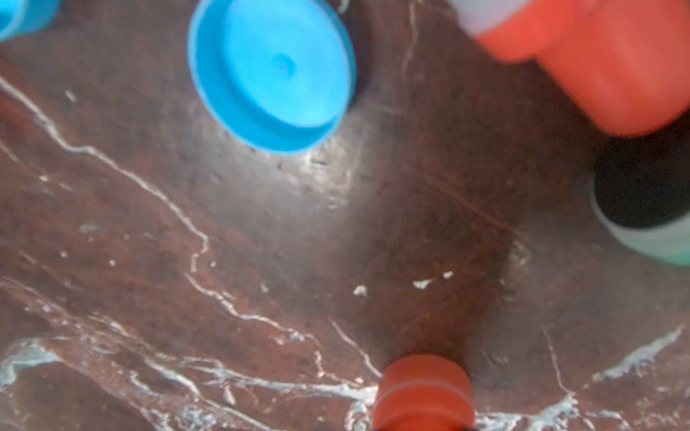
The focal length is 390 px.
The red stamp at (423, 403) lies at roughly 0.087 m from the camera.
Measured from the camera, the spot at (574, 368) is 0.093 m away.
Going straight from the red stamp at (423, 403) to the loose blue cap at (271, 62) covers 0.073 m.
The Euclidean distance from the spot at (550, 176) to the spot at (574, 368) measures 0.053 m.
Comparing how far the spot at (132, 420) and the loose blue cap at (271, 62) are from the camera, the farther is the spot at (132, 420).
